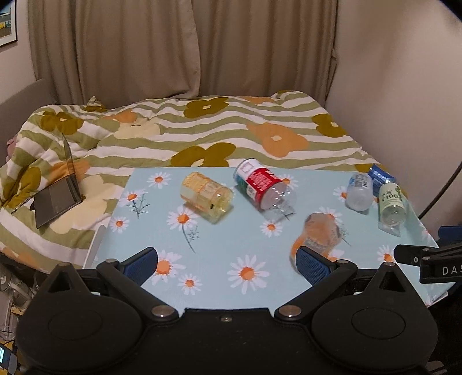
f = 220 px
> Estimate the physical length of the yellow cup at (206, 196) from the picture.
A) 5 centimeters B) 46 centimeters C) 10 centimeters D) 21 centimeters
C) 10 centimeters
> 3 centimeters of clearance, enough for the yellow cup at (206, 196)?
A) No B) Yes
A) No
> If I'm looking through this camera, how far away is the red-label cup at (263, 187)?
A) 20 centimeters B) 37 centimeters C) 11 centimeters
B) 37 centimeters
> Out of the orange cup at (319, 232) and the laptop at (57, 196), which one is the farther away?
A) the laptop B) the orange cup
A) the laptop
